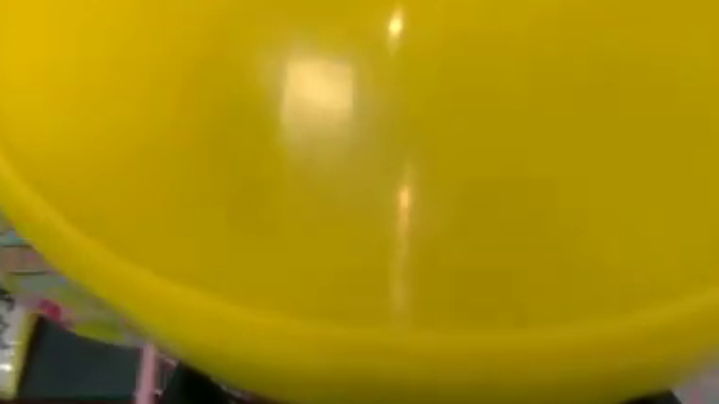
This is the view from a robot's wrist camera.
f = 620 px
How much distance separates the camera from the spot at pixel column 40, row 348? 0.579 m
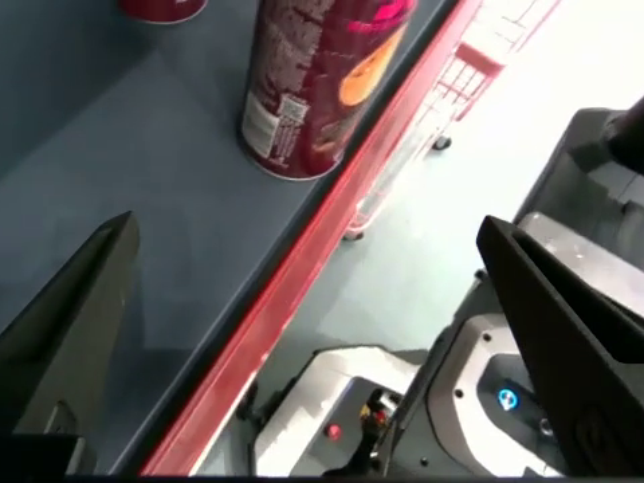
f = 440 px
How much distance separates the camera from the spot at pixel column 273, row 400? 1.073 m
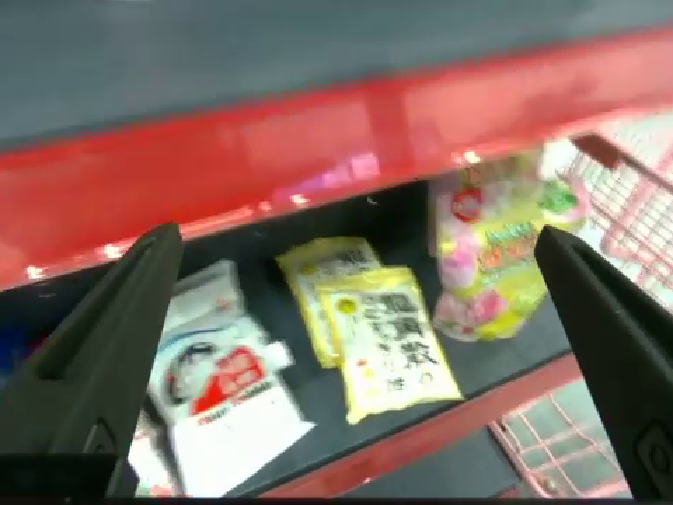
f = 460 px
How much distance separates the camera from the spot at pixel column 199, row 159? 0.160 m
